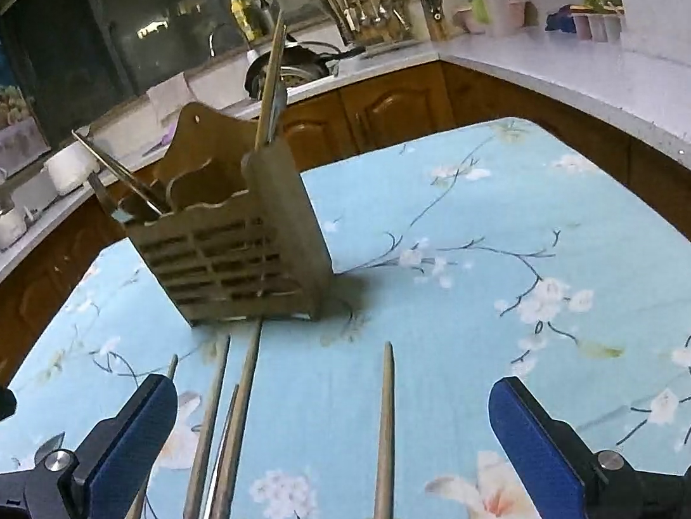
Let's figure out how wide the slatted wooden utensil holder seen at (239, 245) is. Answer in inches. Format: JSON
Answer:
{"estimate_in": 5.5}
Tell me the distance from the viewpoint to the slatted wooden utensil holder seen at (239, 245). Answer in inches. Format: JSON
Answer:
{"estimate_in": 10.5}
